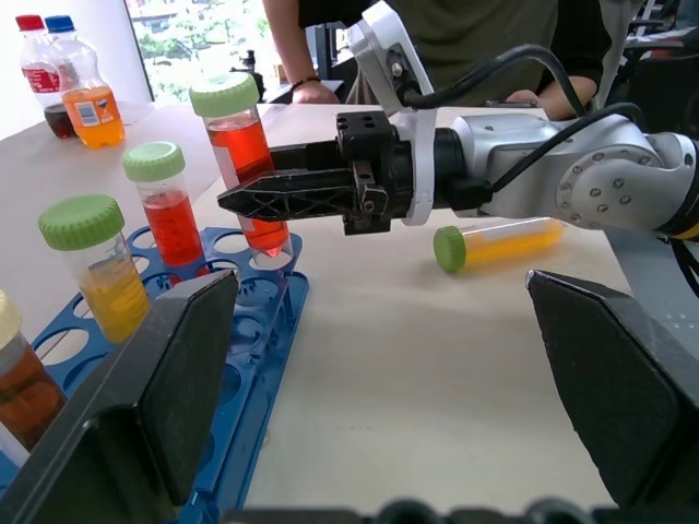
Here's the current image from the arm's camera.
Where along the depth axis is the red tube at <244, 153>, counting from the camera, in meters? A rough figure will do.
0.24 meters

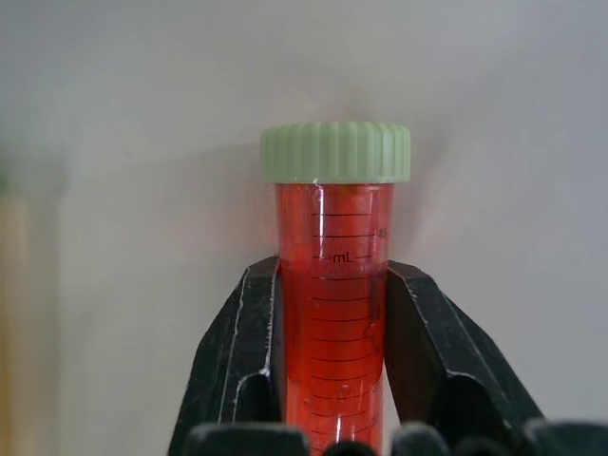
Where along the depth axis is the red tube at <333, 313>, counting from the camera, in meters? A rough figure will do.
0.08 meters

